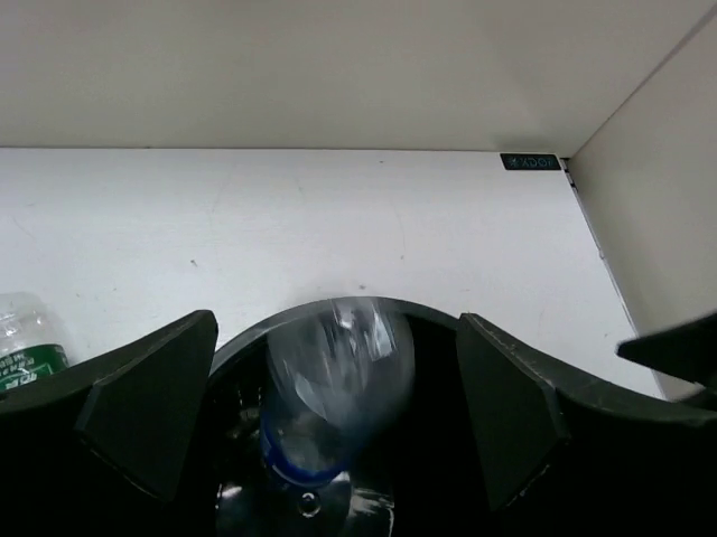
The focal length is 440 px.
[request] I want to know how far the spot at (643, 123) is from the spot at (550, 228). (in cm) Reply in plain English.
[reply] Between the spot at (643, 123) and the spot at (550, 228), the distance is 21.3 centimeters.
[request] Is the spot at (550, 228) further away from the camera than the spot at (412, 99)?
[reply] yes
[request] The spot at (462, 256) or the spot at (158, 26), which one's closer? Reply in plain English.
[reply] Looking at the spot at (158, 26) and the spot at (462, 256), the camera sits closer to the spot at (158, 26).
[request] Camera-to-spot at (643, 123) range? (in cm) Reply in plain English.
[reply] The camera sees the spot at (643, 123) at a depth of 66.3 centimeters.
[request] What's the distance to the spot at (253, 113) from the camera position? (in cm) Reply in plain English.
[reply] Measured from the camera, the spot at (253, 113) is 55.5 centimeters away.
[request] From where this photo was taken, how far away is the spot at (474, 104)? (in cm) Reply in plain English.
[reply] The spot at (474, 104) appears at a camera distance of 61.0 centimeters.
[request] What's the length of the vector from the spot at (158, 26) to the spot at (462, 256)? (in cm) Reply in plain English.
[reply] The distance separating the spot at (158, 26) and the spot at (462, 256) is roughly 44.9 centimeters.
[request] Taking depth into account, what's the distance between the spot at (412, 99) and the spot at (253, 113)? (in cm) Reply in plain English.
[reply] The distance separating the spot at (412, 99) and the spot at (253, 113) is roughly 20.8 centimeters.
